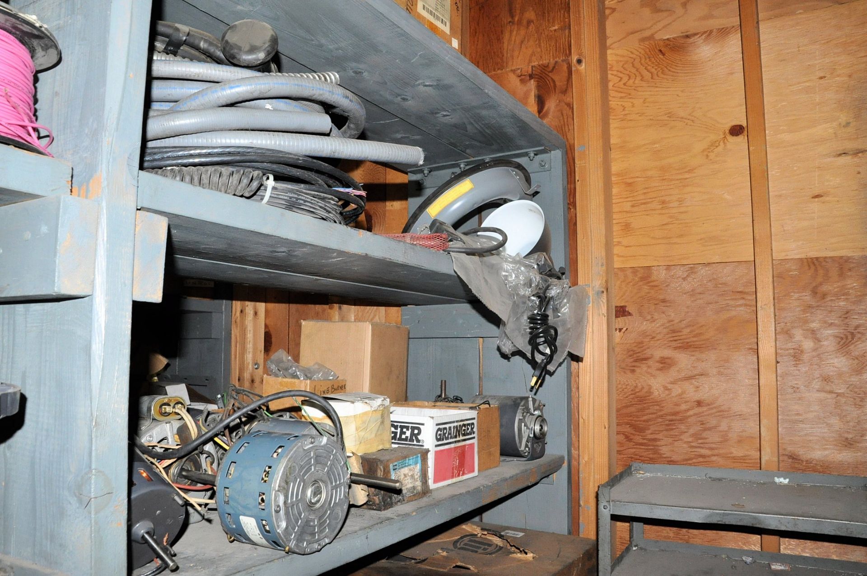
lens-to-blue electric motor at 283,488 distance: 95 cm.
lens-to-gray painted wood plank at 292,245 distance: 107 cm.
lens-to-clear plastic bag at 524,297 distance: 161 cm.
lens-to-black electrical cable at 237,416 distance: 104 cm.
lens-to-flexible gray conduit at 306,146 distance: 108 cm.
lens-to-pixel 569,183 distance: 190 cm.
